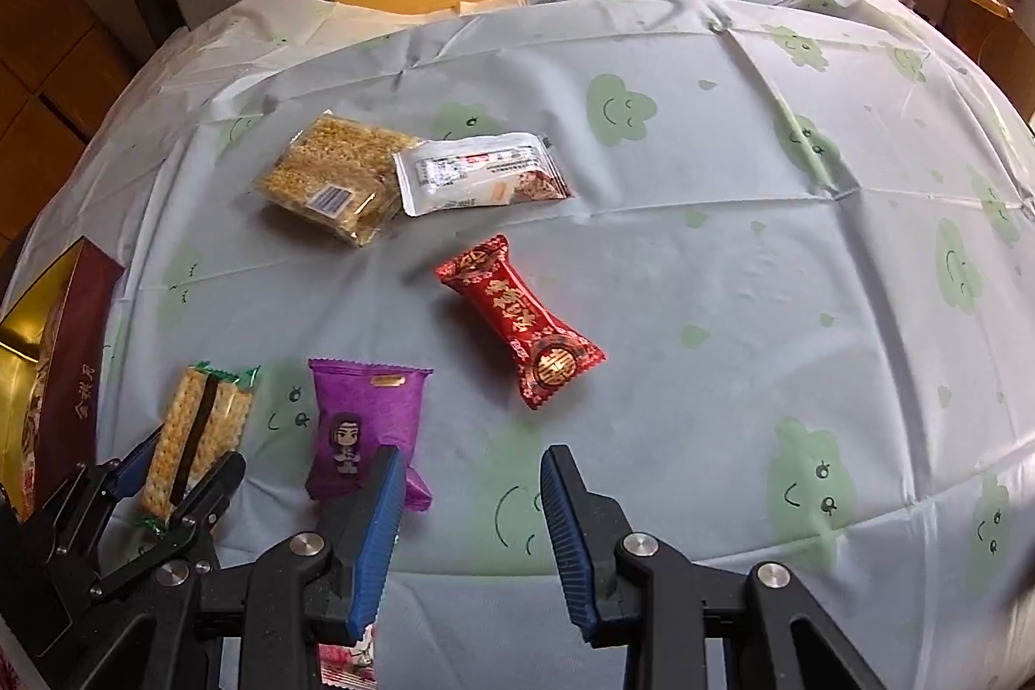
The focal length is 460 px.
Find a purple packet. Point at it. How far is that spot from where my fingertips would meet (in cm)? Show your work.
Where the fingertips would meet: at (475, 460), depth ≈ 12.9 cm
Purple packet: at (363, 425), depth ≈ 17.4 cm
Ahead = object depth - fingertip depth = 17.4 - 12.9 = 4.5 cm
Right of the fingertips ≈ -4.4 cm
Down from the fingertips ≈ -0.1 cm
Distance = √(ahead² + right² + down²) = √(4.5² + (-4.4)² + (-0.1)²) = 6.3 cm
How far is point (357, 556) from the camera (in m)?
0.08
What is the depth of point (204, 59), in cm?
47.3
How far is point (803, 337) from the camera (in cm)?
16.9
